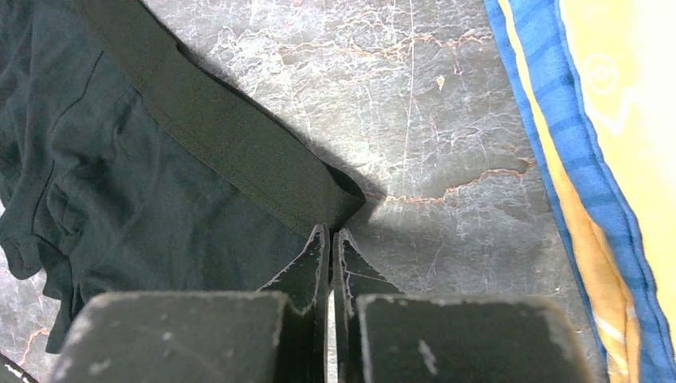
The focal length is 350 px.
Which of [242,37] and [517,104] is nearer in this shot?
[517,104]

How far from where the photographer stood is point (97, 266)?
24.3 cm

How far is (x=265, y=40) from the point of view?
167 mm

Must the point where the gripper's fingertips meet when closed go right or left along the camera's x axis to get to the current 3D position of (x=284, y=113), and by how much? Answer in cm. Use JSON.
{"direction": "left", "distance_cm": 2.3}

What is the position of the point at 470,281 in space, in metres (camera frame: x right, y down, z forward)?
(0.051, 0.034, 0.131)

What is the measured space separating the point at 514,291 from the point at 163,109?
0.653 feet

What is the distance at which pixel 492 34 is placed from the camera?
12.3cm

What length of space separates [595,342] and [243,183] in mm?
156

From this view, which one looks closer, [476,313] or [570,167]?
[476,313]

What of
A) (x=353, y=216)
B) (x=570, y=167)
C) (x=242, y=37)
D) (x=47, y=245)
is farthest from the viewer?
(x=47, y=245)

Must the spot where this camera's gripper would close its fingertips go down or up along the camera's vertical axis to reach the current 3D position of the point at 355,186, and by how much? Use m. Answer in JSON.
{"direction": "up", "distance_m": 0.019}

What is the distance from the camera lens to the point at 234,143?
0.577ft

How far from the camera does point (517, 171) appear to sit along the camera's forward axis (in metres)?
0.122

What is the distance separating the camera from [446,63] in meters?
0.131

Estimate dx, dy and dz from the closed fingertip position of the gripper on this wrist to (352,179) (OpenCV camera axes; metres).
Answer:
(0.009, -0.023, 0.001)

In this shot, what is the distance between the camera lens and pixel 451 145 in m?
0.132

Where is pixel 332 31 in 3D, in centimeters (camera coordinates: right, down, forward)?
(-0.2, -7.1, 15.1)

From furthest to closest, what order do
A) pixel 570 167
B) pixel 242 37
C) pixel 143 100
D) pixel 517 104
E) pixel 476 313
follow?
pixel 143 100 > pixel 242 37 > pixel 517 104 > pixel 570 167 > pixel 476 313

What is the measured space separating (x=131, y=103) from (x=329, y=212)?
15.6cm

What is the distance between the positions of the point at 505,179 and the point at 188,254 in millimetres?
172

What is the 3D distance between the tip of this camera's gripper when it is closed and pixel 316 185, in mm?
22

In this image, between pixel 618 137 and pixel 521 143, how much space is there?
0.032m

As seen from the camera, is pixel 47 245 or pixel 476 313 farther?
pixel 47 245

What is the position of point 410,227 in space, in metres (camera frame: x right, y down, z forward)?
(0.030, 0.014, 0.140)

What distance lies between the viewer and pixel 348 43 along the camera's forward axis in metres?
0.148

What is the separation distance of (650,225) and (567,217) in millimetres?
22

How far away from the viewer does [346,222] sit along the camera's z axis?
0.504ft
